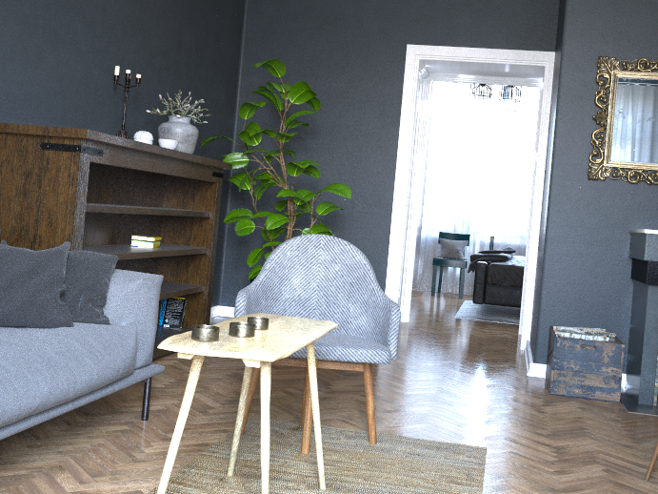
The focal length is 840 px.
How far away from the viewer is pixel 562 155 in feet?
17.2

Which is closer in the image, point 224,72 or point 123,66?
point 123,66

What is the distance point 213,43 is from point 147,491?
427 centimetres

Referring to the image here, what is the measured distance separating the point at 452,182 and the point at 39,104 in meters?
7.52

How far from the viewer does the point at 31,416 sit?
8.45 feet

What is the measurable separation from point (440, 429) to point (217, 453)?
1096 millimetres

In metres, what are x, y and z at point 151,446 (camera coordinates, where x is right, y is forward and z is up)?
(-0.64, 3.13, -0.72)

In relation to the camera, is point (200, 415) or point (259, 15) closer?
point (200, 415)

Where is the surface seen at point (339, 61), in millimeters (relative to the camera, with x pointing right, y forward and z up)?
(84, 6693, 1479)

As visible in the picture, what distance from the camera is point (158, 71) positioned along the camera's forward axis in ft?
17.6

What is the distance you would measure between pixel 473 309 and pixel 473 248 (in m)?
1.90

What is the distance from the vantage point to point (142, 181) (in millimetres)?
5205

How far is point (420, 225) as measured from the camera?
11119mm

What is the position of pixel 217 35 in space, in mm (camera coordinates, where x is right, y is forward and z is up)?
(-836, 6321, 1585)

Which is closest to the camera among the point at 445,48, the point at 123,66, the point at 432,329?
the point at 123,66

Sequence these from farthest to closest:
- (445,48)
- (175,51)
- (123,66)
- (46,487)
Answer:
(445,48)
(175,51)
(123,66)
(46,487)

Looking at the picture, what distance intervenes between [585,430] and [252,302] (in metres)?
1.72

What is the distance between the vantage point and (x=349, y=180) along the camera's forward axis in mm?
6696

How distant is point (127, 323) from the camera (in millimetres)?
3347

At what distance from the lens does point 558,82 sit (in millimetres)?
5274

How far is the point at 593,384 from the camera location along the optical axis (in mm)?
4676

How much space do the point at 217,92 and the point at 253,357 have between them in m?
4.63

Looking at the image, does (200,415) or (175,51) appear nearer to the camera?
(200,415)
